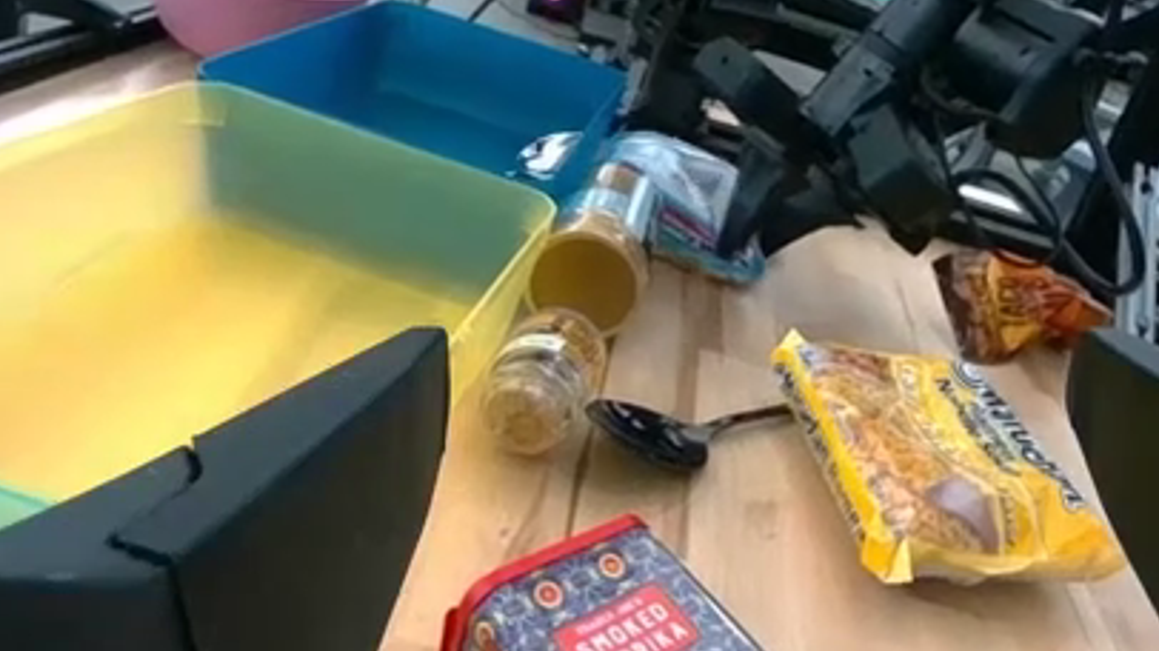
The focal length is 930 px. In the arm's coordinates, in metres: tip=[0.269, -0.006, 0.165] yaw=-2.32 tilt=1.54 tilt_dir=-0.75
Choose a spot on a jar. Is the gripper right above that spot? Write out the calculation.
Jar: pixel (589, 252)
Where the gripper would land: below the image
Error right in the image ≈ -0.020 m
Error up in the image ≈ 0.301 m
Image right, in the arm's axes = (cos(yaw), sin(yaw)) = (cos(-2.32), sin(-2.32)) = (-0.681, -0.732)
Image up, in the arm's axes = (-sin(yaw), cos(yaw)) = (0.732, -0.681)
Move = error right · image right + error up · image up = -0.020 · (-0.681, -0.732) + 0.301 · (0.732, -0.681) = (0.234, -0.190) m
New position = tip + move = (0.269, -0.006) + (0.234, -0.190) = (0.503, -0.196) m
Length of the move = √(0.234² + (-0.190)²) = 0.301 m
Lined up (within 0.02 m)? 0.301 ≥ 0.02, so no
